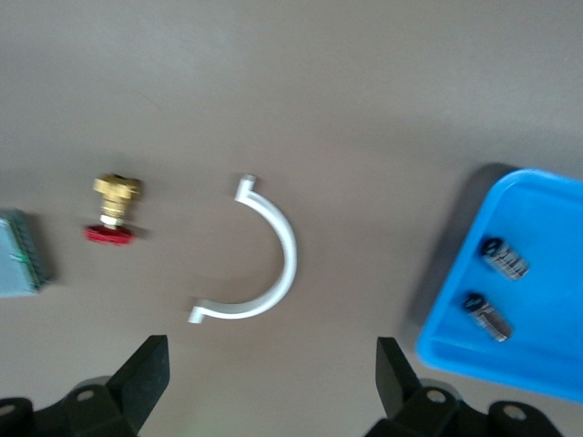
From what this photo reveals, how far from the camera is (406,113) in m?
0.366

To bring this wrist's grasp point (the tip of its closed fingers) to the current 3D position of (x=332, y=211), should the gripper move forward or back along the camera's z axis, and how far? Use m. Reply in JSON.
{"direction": "forward", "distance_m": 0.242}

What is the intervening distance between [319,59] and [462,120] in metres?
0.161

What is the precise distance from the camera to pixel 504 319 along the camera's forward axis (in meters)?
0.426

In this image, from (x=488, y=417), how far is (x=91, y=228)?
408mm

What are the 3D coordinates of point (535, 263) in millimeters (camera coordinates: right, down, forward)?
(291, 50, 423)

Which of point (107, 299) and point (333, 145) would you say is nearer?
point (333, 145)

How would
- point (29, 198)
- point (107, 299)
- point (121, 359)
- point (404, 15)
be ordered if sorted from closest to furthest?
1. point (404, 15)
2. point (29, 198)
3. point (107, 299)
4. point (121, 359)

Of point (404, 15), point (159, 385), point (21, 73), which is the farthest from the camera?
point (21, 73)

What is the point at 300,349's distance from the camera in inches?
18.77

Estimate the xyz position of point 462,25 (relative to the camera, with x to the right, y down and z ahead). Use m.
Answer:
(0.161, -0.190, 0.336)

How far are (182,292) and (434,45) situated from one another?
1.311 ft

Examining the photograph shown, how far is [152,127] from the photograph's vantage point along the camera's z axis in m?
0.380

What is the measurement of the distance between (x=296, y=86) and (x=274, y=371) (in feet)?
1.227

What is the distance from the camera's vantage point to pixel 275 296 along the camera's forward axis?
1.374 ft

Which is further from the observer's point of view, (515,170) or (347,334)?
(347,334)

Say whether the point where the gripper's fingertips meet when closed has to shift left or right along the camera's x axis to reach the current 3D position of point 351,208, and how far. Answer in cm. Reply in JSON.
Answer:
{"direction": "right", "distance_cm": 7.5}

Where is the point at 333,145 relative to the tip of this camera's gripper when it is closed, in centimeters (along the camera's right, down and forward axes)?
(5.3, -14.5, 21.6)

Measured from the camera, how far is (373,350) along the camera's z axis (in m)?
0.474

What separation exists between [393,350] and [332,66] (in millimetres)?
299

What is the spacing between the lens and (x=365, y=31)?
0.341 m

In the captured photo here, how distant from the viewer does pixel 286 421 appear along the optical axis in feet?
1.723

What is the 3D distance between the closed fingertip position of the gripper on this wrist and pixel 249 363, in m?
0.354

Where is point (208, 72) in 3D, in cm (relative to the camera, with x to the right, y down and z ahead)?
(-8.8, -15.3, 35.8)

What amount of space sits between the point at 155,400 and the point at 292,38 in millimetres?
330

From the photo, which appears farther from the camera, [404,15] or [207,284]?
[207,284]

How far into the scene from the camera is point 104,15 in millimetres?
343
